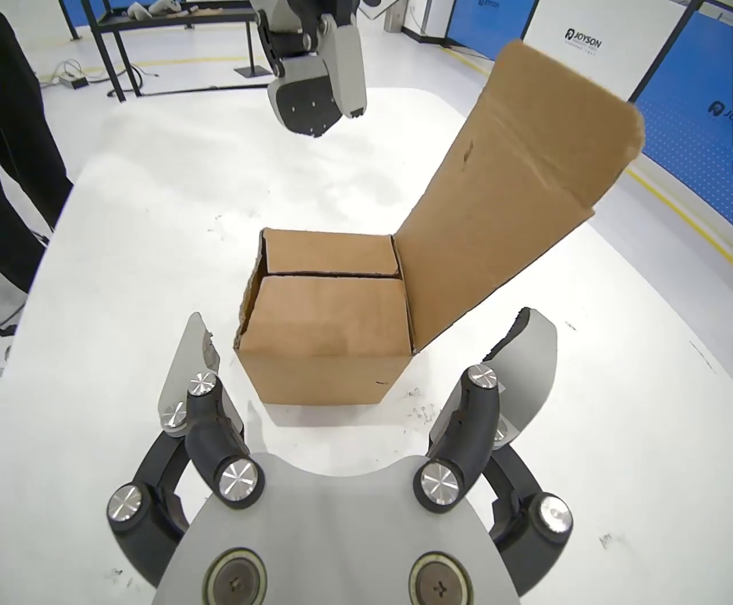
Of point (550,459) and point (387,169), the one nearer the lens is point (550,459).
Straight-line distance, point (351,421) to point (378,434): 2 cm.
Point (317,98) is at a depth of 22 cm.
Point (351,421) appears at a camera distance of 18 cm.
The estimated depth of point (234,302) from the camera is 22 cm.
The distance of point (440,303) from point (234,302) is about 17 cm.
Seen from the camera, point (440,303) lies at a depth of 12 cm.
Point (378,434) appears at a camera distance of 18 cm.
